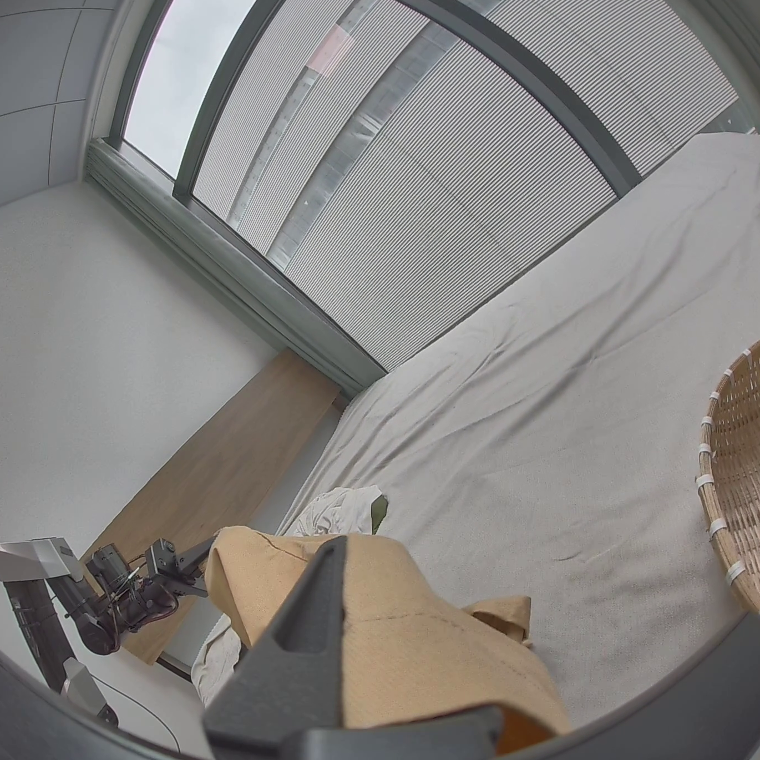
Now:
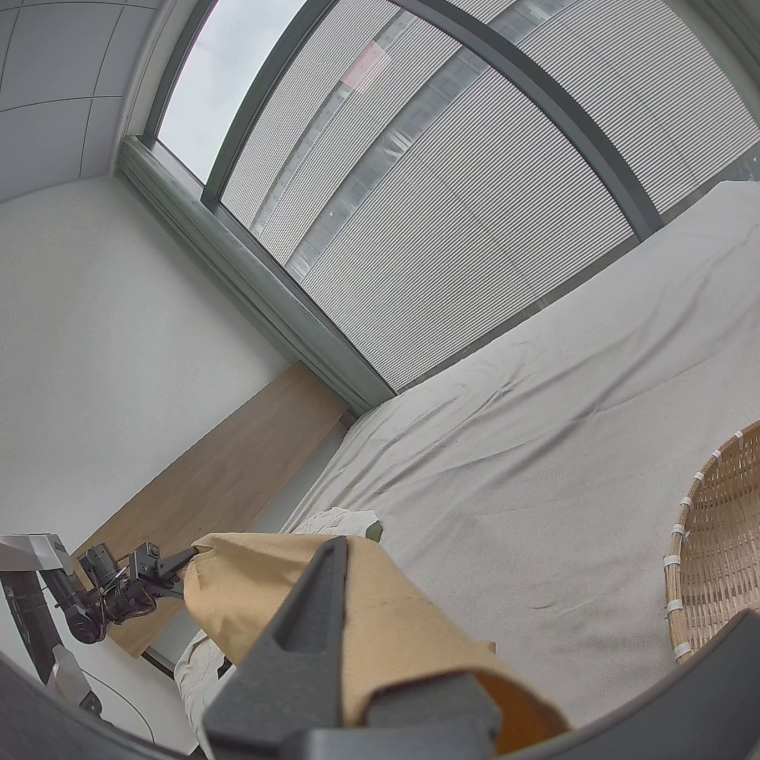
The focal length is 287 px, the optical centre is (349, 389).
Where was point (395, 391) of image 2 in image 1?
[386, 369]
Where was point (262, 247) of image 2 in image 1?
[240, 237]
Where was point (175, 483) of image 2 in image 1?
[171, 481]
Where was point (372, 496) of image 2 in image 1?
[374, 471]
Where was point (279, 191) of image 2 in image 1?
[251, 177]
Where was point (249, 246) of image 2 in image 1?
[226, 237]
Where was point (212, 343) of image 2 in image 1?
[196, 337]
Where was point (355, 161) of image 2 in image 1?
[327, 139]
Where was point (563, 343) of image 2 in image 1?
[553, 299]
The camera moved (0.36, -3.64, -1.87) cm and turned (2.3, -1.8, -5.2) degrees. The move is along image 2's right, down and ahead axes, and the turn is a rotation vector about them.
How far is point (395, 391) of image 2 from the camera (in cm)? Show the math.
Match in image 1: (386, 369)
Lens distortion: small
Corrected for the turn = (386, 369) rotated by (-2.3, 1.8, 5.2) degrees = (396, 384)
Disparity in y = 384 - 391 = -7 px, too small to triangulate
Estimated depth: about 155.8 cm
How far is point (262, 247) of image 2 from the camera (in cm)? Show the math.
Match in image 1: (240, 237)
Lens distortion: too large to triangulate
Estimated depth: about 152.6 cm
